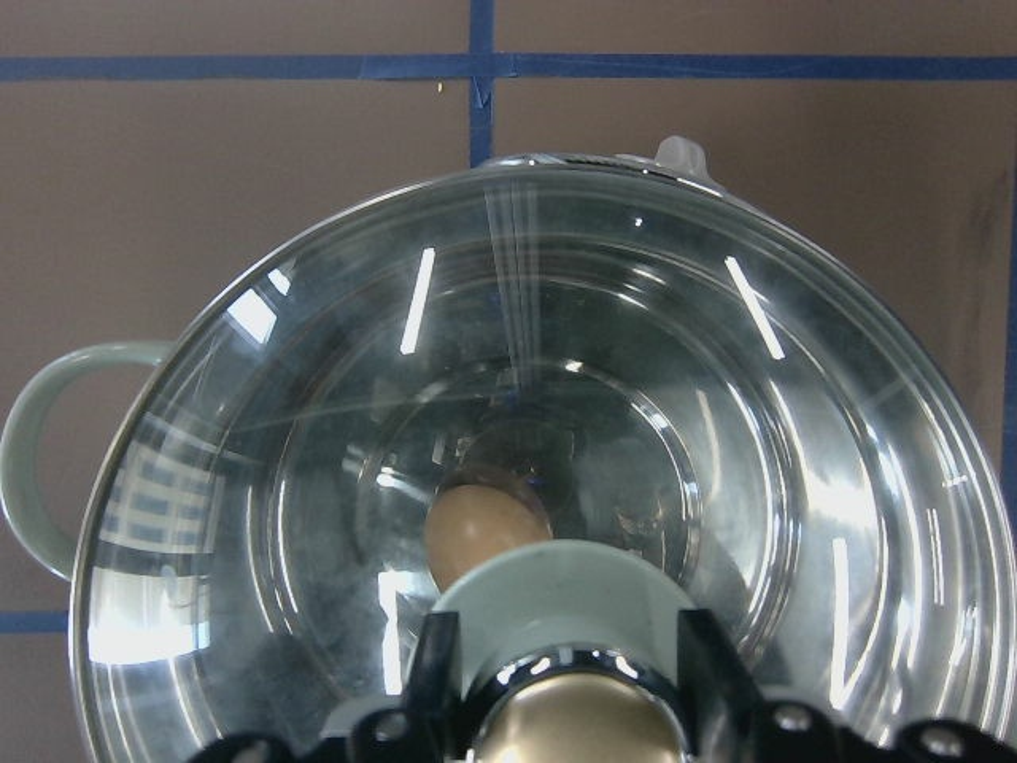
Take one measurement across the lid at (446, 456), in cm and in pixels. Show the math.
Real span ≈ 21.6 cm
Opposite edges: (108, 465), (975, 442)
Span in pixels = √((975 - 108)² + (465 - 442)²) = 867 px
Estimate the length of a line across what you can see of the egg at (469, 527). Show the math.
Real span ≈ 4.2 cm
Opposite edges: (426, 549), (522, 502)
Span in pixels = √((522 - 426)² + (549 - 502)²) = 107 px
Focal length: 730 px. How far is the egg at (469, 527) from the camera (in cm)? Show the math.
Distance from the camera = focal length · real span / span in pixels = 730 · 4.2 / 107 = 28.7 cm
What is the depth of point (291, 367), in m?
0.21
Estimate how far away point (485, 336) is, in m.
0.26
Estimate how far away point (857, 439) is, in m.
0.21
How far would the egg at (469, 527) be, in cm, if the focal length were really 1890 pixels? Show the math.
Distance from the camera = focal length · real span / span in pixels = 1890 · 4.2 / 107 = 74.2 cm
